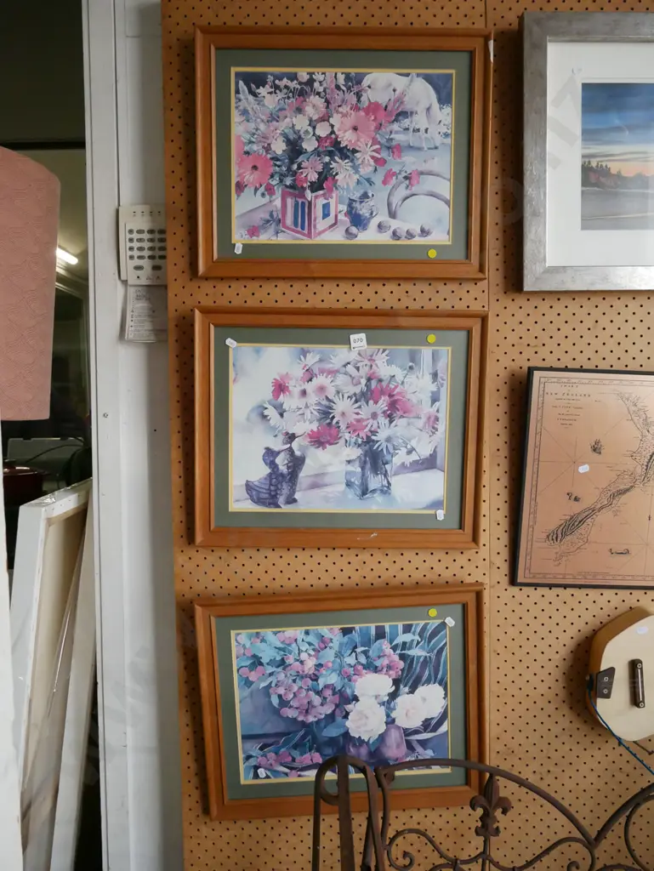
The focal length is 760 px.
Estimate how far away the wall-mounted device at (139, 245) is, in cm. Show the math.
Opposite edges: (141, 205), (143, 285)
Physical size ≈ 13.1 cm
Size in the image = sqrt((143 - 141)^2 + (285 - 205)^2) = 80 px
Distance from the camera = focal length * physical size / size in the image = 760 * 13.1 / 80 = 124.5 cm
